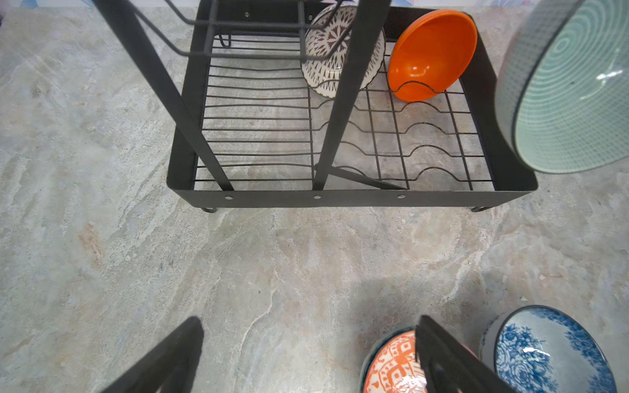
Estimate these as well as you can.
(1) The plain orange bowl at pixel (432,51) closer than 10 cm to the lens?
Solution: no
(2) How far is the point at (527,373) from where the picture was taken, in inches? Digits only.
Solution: 9.6
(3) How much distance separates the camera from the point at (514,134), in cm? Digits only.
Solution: 11.5
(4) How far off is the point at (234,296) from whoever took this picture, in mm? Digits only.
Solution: 258
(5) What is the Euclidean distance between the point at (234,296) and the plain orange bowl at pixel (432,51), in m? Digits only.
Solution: 0.407
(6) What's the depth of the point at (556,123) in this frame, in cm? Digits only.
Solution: 14.0
